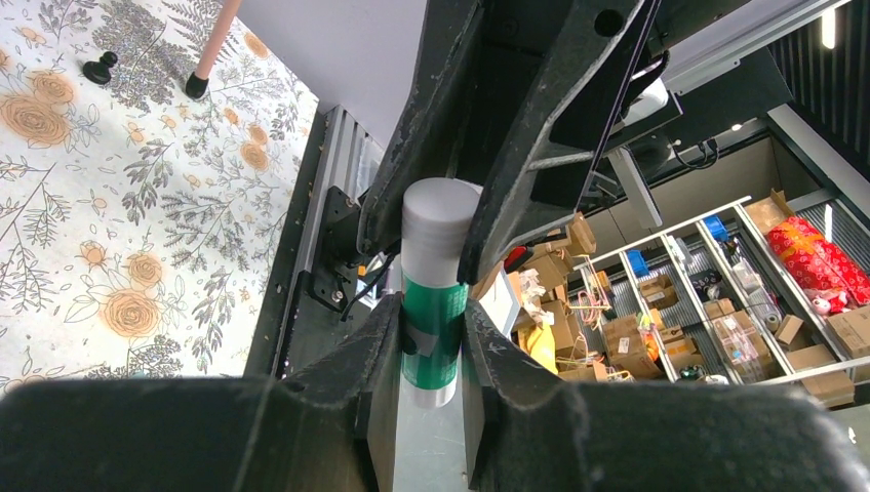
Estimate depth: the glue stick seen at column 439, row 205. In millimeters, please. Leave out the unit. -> 106
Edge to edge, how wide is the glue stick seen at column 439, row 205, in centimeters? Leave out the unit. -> 1.8
